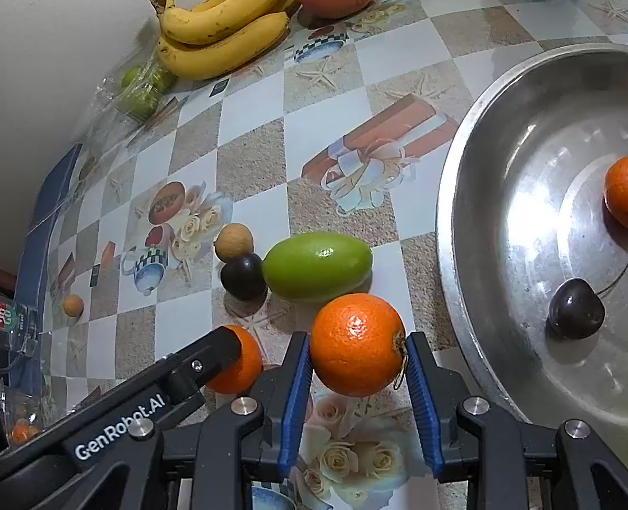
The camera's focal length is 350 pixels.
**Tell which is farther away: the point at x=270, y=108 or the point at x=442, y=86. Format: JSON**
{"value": "point at x=270, y=108"}

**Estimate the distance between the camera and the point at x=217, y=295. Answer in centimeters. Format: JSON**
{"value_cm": 23.3}

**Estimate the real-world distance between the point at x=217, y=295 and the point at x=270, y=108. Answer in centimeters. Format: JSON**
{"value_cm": 15.5}

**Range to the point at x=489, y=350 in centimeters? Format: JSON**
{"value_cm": 11.9}

